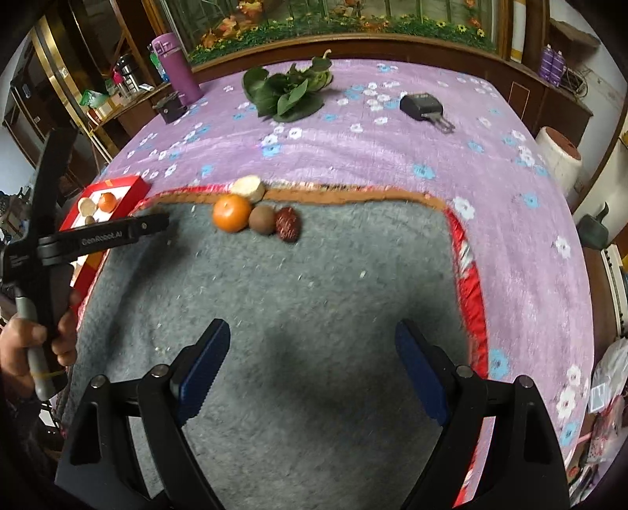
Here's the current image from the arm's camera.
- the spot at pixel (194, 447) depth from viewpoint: 4.8 inches
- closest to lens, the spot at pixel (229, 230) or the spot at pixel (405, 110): The spot at pixel (229, 230)
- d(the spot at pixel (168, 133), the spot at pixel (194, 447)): 21.0 inches
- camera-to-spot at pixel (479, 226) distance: 6.8 inches
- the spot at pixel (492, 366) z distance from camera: 4.6 inches
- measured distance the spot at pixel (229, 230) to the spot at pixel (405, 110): 10.9 inches
